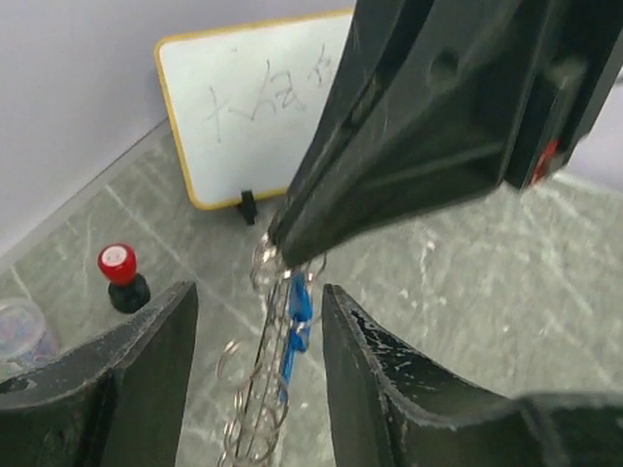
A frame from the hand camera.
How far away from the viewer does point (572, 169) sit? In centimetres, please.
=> ~74.0 cm
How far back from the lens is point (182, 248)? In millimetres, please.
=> ~583 mm
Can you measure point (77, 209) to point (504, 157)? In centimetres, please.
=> ~56.3 cm
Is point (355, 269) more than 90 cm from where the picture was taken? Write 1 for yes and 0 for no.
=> 0
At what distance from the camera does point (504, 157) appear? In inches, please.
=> ~6.7 in
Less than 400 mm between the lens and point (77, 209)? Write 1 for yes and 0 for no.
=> 0
